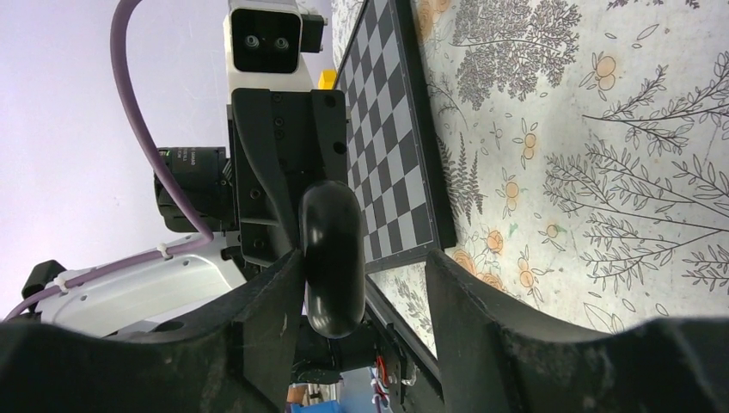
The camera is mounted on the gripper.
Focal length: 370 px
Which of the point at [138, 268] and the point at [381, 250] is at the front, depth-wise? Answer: The point at [138, 268] is nearer.
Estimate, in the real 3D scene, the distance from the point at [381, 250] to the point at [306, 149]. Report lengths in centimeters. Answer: It comes to 25.4 cm.
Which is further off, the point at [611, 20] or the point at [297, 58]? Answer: It would be the point at [297, 58].
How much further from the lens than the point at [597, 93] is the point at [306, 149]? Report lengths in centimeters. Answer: Around 4.6 cm deeper.
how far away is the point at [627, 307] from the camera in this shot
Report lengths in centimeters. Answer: Approximately 18.3 cm.
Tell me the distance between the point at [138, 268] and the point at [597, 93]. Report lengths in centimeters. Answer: About 37.9 cm apart.
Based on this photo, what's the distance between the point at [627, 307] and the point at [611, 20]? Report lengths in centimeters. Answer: roughly 14.1 cm
